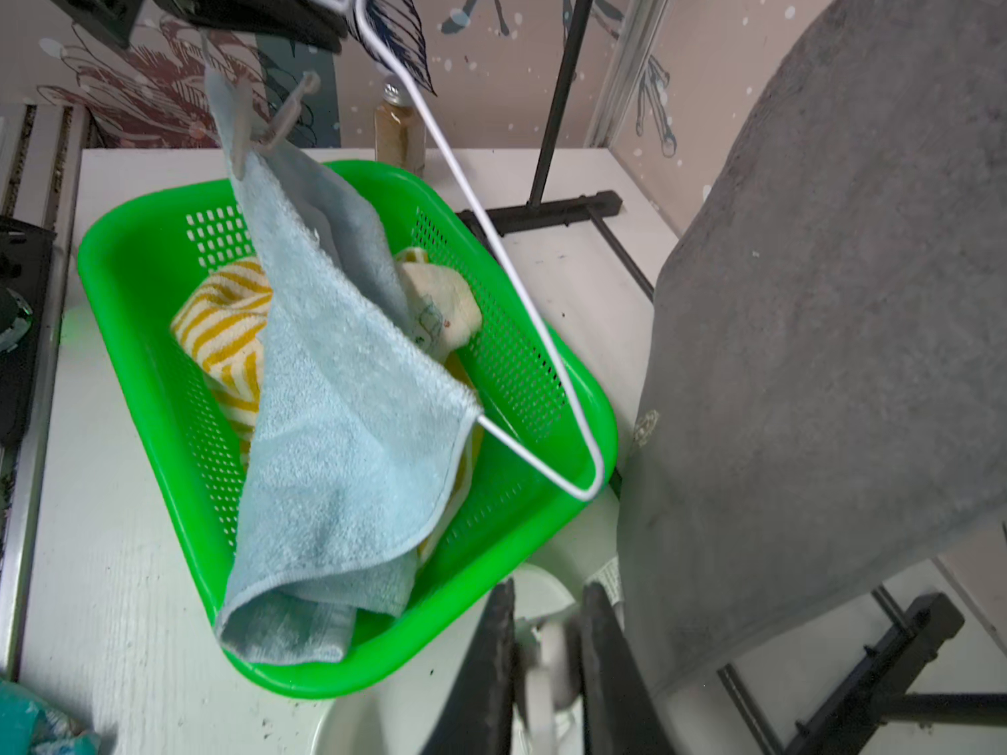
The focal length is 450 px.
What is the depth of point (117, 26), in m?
0.20
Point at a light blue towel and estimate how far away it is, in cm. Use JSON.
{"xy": [366, 417], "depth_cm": 28.1}
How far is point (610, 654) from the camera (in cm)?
7.3
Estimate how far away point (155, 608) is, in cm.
28.6
